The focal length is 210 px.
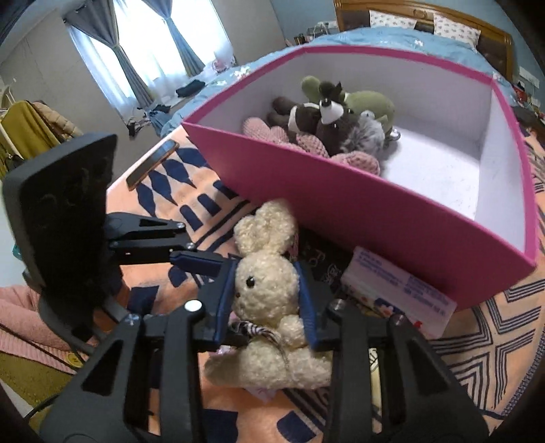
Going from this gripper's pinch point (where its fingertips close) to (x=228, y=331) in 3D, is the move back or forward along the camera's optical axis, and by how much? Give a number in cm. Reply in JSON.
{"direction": "back", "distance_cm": 3.2}

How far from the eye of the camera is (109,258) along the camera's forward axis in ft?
0.40

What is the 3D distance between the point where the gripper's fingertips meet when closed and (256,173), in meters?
0.07

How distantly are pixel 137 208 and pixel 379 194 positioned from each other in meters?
0.37

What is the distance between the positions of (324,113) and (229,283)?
168 mm

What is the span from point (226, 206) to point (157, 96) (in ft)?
8.21

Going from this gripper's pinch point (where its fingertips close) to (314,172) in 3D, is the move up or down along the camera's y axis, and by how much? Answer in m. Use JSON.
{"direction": "up", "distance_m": 0.057}

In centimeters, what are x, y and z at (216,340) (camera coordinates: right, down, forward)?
(-1.7, 4.6, 6.4)

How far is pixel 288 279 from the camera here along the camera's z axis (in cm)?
9.7

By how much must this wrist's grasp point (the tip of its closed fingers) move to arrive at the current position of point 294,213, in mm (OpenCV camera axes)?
(24, -37, 40)

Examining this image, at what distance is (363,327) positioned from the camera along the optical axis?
0.200ft

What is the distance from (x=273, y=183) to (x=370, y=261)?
86 mm

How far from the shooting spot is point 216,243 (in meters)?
0.23

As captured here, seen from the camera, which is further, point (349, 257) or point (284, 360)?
point (349, 257)

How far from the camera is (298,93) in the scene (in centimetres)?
29.5

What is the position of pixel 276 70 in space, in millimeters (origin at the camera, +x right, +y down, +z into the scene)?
(17, -204, 250)

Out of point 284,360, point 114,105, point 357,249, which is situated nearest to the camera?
point 284,360

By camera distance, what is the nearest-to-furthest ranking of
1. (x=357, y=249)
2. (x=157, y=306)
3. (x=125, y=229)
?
1. (x=357, y=249)
2. (x=125, y=229)
3. (x=157, y=306)

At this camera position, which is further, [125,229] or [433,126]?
[433,126]

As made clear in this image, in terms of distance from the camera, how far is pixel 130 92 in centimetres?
170.1

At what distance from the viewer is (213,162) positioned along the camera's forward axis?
222 millimetres

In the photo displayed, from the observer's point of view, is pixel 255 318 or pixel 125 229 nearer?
pixel 255 318

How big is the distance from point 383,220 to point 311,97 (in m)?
0.20

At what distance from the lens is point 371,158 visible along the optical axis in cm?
13.0

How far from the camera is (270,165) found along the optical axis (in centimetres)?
13.1

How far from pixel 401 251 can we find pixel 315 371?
76 mm

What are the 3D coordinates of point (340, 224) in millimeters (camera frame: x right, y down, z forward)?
(48, 7, 125)
